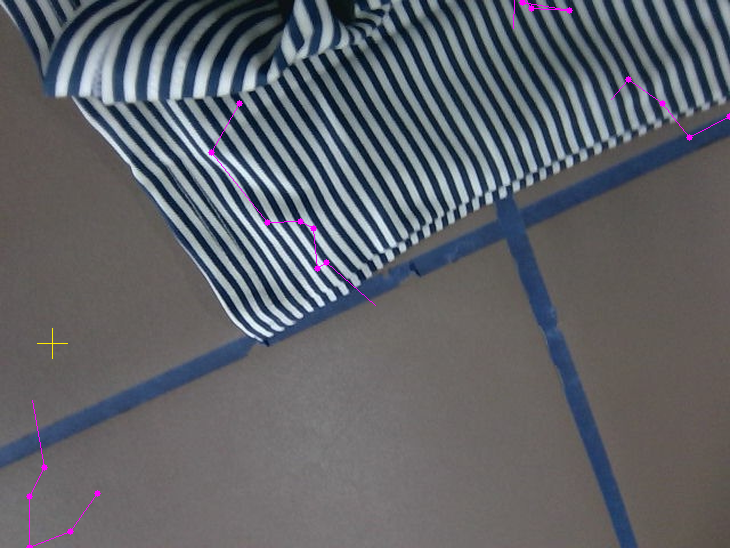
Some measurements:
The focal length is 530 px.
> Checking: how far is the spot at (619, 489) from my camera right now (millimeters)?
Roughly 305 millimetres
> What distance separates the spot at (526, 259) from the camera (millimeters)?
Roughly 248 millimetres
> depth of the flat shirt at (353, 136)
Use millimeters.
Roughly 216 millimetres
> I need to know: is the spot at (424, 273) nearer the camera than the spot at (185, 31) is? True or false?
False
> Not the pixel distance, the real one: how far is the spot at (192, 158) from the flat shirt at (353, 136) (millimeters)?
Roughly 67 millimetres
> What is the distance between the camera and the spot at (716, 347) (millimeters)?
Roughly 276 millimetres
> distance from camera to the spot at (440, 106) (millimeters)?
Roughly 216 millimetres
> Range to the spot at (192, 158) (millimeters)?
Roughly 216 millimetres
